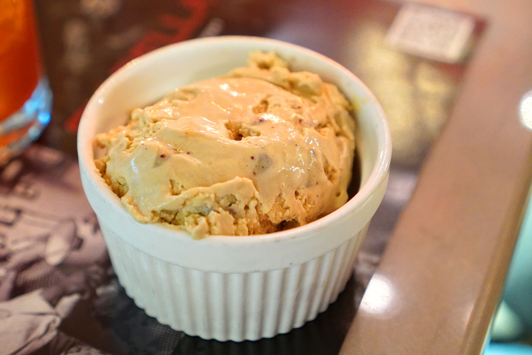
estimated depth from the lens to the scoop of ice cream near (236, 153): 21.5 cm
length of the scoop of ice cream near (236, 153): 7.1 cm
